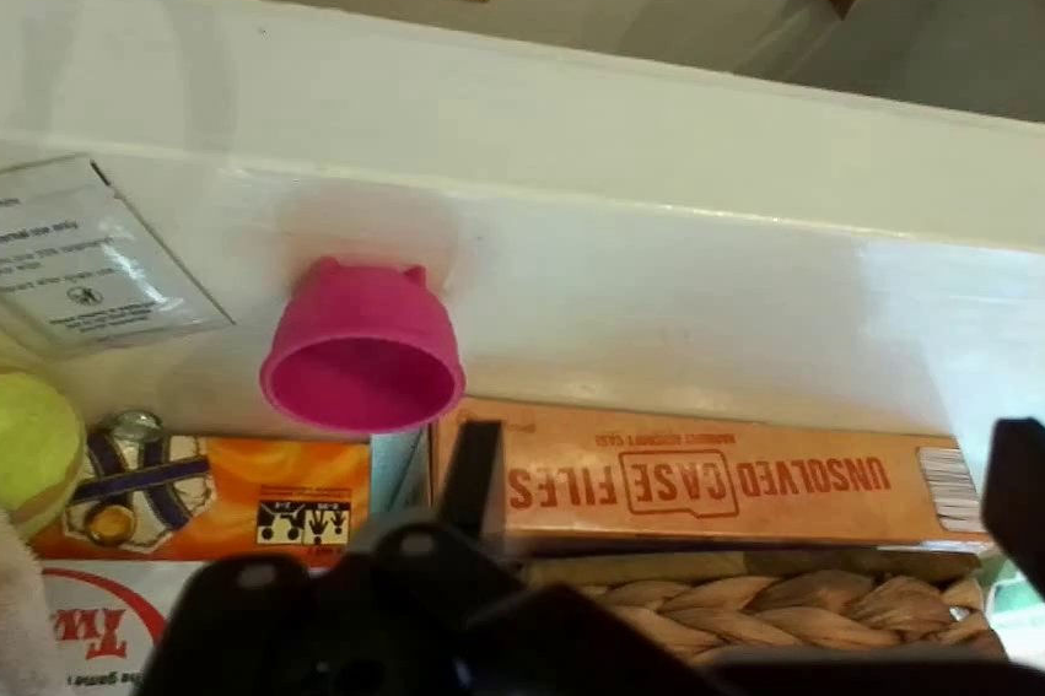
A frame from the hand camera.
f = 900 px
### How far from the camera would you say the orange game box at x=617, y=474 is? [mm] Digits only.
350

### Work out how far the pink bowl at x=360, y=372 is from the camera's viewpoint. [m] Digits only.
0.298

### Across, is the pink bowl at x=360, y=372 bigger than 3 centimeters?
Yes.

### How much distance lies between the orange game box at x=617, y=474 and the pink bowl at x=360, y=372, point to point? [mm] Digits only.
110

